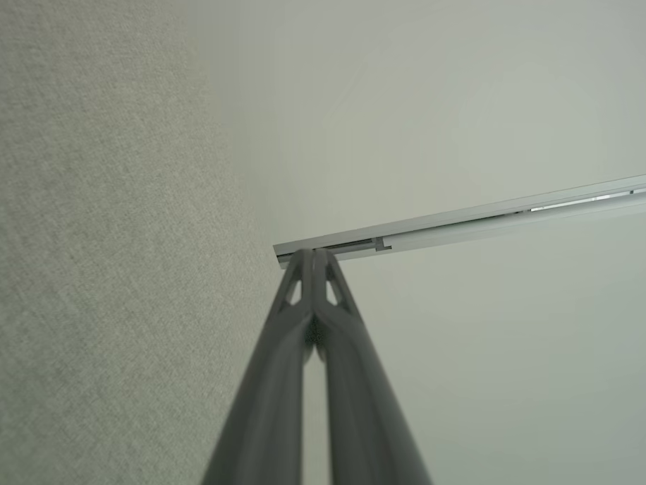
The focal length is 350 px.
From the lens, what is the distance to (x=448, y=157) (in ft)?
2.151

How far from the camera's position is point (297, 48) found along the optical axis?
0.603 meters

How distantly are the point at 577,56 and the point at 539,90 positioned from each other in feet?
0.237

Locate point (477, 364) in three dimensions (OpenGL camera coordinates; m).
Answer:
(0.392, -0.308, -0.877)

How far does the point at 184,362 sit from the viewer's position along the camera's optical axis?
0.743 feet

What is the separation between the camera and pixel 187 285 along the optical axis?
0.246 meters

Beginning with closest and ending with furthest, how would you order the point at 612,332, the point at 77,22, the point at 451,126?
the point at 77,22, the point at 451,126, the point at 612,332

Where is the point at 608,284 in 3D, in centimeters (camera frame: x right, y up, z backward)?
(61.7, -9.1, -73.2)

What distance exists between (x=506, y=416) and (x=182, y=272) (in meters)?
1.017

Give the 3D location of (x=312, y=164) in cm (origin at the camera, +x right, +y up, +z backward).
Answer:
(-2.0, 15.9, -69.6)

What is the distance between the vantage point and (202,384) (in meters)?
0.239

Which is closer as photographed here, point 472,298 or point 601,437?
point 472,298

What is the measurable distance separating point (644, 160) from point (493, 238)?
0.297m

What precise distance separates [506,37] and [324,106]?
32.2 cm

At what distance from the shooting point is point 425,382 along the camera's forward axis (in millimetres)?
926

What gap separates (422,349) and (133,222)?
0.817 metres

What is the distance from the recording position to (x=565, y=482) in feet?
3.348

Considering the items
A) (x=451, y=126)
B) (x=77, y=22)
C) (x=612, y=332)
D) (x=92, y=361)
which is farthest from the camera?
(x=612, y=332)

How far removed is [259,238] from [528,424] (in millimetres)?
970

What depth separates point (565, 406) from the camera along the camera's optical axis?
0.890 metres

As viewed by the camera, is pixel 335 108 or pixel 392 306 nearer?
pixel 335 108

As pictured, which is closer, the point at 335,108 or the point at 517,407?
the point at 335,108

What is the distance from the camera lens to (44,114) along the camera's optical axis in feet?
0.533
